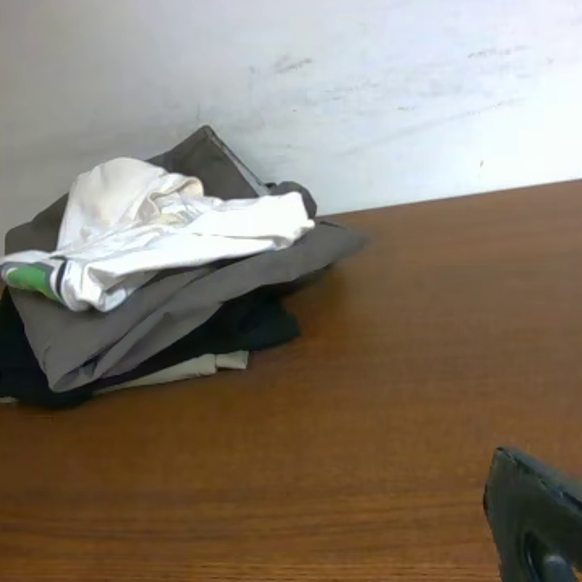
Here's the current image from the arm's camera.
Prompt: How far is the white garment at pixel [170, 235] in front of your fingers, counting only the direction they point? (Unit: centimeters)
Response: 27.5 cm more.

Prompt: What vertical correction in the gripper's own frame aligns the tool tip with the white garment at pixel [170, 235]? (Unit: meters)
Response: You'd move 0.053 m down.

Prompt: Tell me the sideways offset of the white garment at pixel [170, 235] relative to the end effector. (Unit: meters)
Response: I'd say 0.045 m to the left.

